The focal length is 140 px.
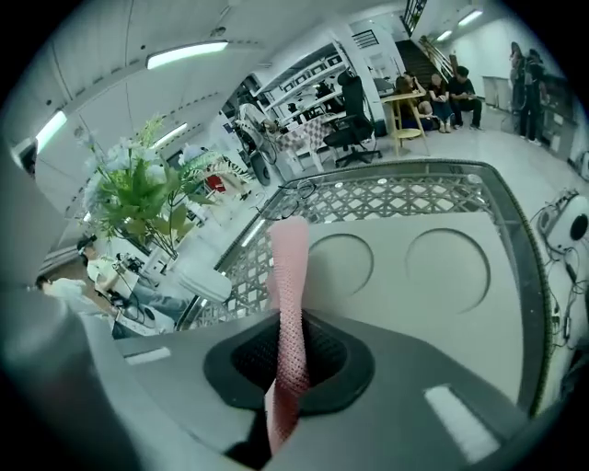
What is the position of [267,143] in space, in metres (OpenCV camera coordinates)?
(-0.324, -1.147, 1.480)

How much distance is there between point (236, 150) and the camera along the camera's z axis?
4.691 meters

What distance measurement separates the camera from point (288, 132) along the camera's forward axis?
5.025 ft

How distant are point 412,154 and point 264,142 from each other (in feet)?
5.940

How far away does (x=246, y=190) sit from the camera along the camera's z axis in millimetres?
3338

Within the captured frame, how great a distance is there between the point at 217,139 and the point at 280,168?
4.529 meters

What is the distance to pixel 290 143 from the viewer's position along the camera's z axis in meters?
1.561

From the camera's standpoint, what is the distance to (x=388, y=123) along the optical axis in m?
1.824

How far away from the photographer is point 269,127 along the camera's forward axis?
1369mm

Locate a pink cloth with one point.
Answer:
[290, 304]

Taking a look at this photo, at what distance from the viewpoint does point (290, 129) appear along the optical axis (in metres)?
1.557

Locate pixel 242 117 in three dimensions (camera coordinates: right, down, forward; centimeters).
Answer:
(-57.7, -136.0, 121.2)

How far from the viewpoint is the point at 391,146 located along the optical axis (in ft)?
5.111
